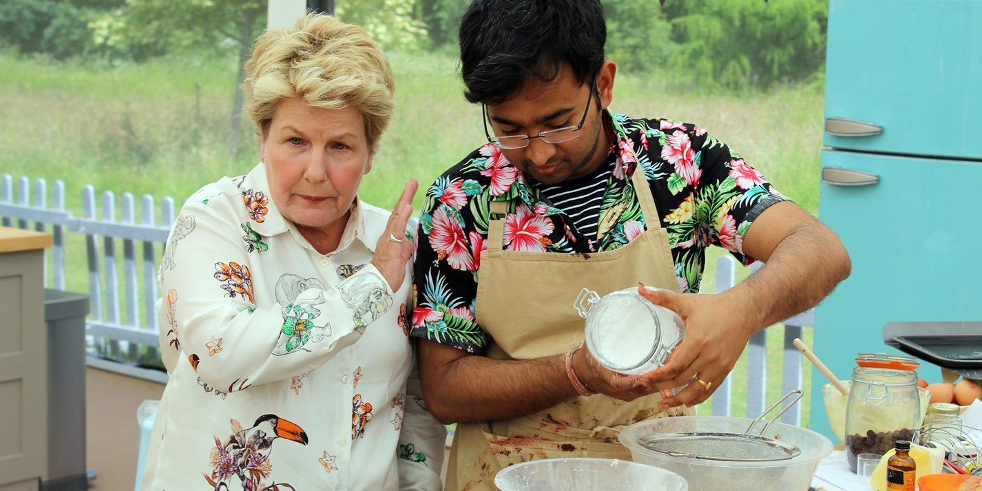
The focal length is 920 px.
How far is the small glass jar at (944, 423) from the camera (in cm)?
179.3
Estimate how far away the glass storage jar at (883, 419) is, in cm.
167.2
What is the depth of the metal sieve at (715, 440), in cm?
142.3
